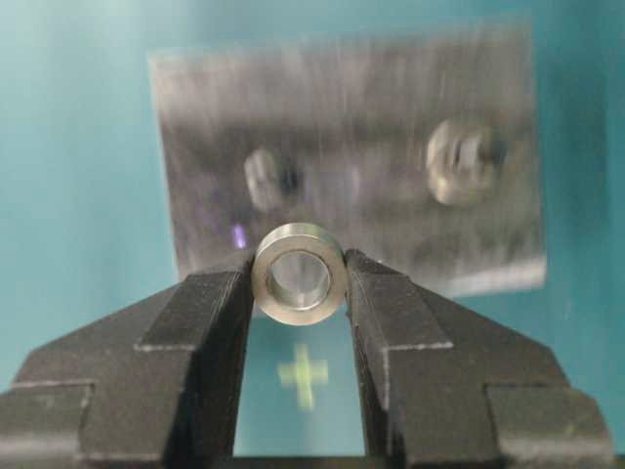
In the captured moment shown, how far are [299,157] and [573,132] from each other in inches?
4.81

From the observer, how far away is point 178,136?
25.2cm

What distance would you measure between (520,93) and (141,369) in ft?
0.688

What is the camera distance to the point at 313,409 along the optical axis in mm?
289

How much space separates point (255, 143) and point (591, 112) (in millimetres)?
147

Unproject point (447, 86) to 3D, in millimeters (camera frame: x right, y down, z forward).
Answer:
(55, -62, 249)

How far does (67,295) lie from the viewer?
0.933ft

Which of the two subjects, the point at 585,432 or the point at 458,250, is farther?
the point at 458,250

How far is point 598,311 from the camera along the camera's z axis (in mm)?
284

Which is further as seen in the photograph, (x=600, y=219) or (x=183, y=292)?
(x=600, y=219)

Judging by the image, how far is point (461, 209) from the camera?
254mm

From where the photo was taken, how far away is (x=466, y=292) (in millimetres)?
258

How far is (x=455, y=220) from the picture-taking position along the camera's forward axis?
0.254 meters

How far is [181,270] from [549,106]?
172mm

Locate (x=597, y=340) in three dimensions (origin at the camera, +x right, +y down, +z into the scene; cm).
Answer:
(13.0, 4.4, 28.5)

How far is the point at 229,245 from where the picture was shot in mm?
257

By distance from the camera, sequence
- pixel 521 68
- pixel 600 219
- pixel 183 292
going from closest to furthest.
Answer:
pixel 183 292 → pixel 521 68 → pixel 600 219

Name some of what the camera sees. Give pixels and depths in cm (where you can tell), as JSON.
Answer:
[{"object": "silver ring-shaped washer", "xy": [294, 241]}, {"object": "metal plate", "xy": [371, 107], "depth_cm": 25.0}, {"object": "bare threaded shaft", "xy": [270, 179], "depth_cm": 19.7}]
